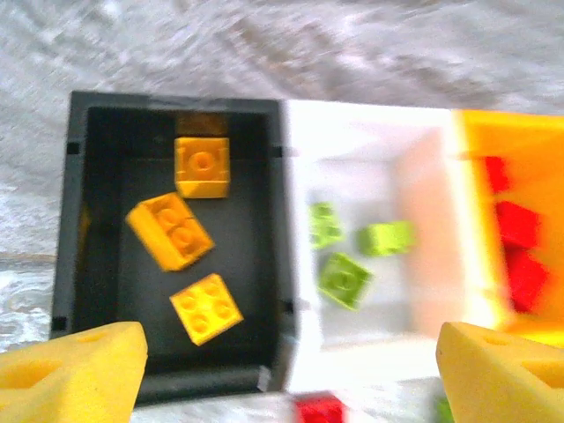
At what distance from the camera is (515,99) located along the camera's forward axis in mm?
357

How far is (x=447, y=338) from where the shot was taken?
8.7 centimetres

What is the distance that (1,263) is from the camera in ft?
0.761

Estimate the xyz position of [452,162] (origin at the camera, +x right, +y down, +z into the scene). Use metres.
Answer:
(0.111, -0.033, 0.230)

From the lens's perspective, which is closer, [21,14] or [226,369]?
[226,369]

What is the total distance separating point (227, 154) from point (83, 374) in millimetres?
210

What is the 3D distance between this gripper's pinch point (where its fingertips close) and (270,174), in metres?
0.124

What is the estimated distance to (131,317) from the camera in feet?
0.782

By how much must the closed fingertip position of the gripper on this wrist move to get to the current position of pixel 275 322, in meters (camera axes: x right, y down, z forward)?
(-0.008, 0.028, 0.104)

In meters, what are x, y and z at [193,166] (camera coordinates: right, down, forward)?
(-0.062, -0.030, 0.229)

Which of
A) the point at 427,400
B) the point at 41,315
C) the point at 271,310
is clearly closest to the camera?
the point at 271,310

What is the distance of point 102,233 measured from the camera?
0.688 feet

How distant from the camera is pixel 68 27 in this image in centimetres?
27.7

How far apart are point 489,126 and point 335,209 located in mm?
128

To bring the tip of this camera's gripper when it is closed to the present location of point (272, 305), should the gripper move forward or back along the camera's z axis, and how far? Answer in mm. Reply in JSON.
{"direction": "forward", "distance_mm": 113}

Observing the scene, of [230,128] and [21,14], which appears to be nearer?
[230,128]

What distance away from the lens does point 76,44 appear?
275 mm

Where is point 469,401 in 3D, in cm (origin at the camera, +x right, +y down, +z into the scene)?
(4.2, 4.3, 7.8)

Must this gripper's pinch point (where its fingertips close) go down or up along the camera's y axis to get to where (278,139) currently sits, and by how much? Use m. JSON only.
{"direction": "up", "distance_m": 0.078}

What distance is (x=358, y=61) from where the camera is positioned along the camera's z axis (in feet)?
1.073

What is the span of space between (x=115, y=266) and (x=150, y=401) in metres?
0.089

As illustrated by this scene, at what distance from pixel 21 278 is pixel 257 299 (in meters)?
0.162

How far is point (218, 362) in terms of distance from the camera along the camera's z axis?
0.222 metres

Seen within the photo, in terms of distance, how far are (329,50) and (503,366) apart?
0.314 metres

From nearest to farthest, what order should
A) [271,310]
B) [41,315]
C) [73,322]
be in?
[73,322] → [271,310] → [41,315]

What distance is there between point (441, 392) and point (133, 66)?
1.193ft

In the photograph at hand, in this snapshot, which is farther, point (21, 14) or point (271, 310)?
point (21, 14)
